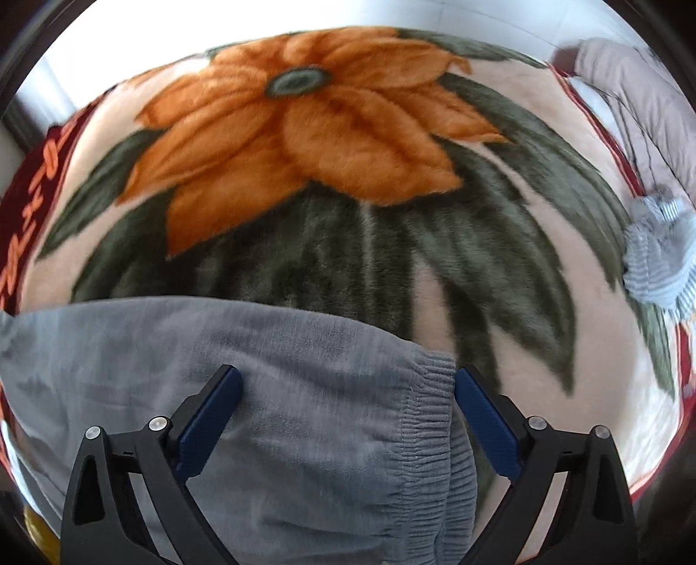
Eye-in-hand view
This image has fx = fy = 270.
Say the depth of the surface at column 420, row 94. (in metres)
approximately 0.246 m

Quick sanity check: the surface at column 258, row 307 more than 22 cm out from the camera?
no

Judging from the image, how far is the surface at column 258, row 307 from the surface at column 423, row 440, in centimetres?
approximately 10.4 cm

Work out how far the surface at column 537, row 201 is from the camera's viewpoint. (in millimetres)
approximately 179 mm

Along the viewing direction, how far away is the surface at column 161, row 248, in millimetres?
approximately 163 mm

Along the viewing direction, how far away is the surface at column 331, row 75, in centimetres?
approximately 25.3 cm

